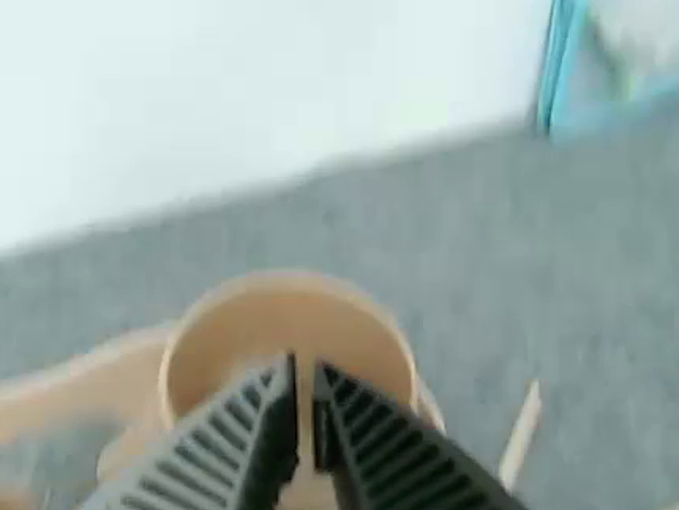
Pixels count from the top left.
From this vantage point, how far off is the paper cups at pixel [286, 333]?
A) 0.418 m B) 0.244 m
B) 0.244 m
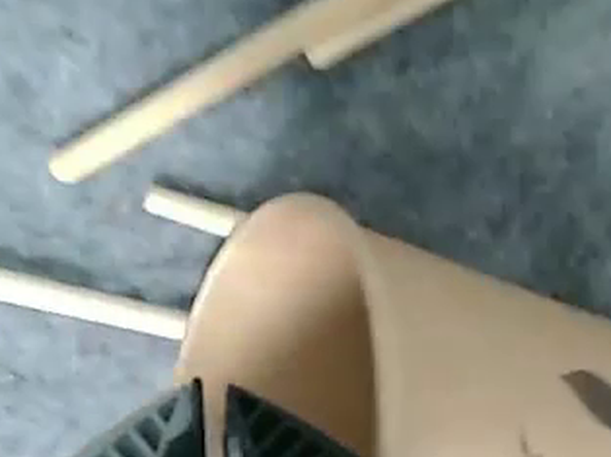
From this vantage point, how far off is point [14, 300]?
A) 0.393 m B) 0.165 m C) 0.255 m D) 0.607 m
B) 0.165 m
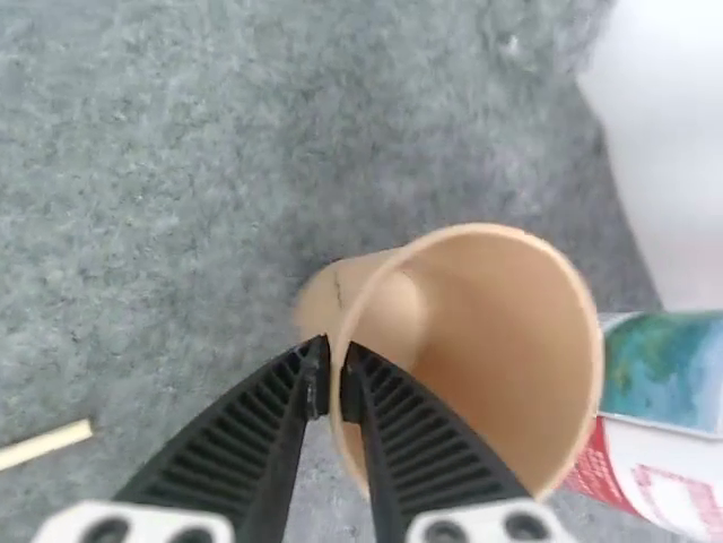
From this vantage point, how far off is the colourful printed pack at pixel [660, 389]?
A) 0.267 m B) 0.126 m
B) 0.126 m
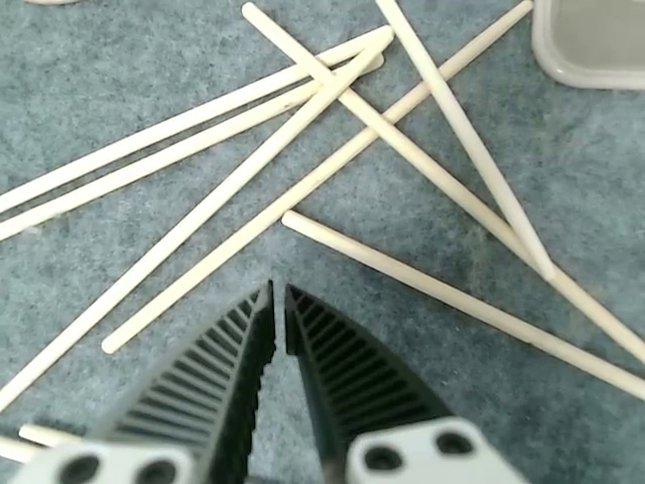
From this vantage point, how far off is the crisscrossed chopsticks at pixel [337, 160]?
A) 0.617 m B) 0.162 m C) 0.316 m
B) 0.162 m
